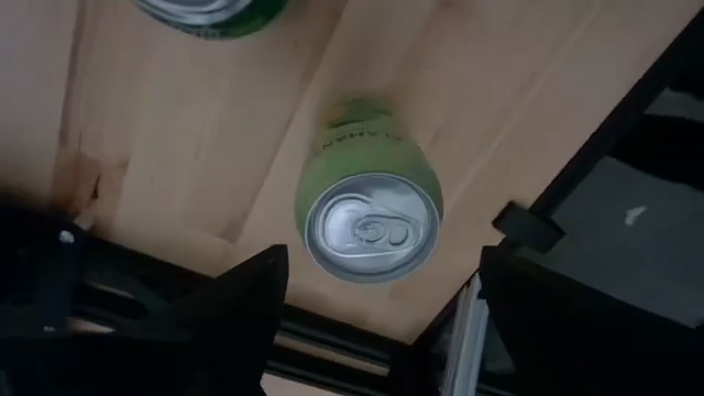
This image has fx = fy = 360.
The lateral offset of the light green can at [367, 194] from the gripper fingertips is 0.5 centimetres to the left.
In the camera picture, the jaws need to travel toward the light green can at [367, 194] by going up.
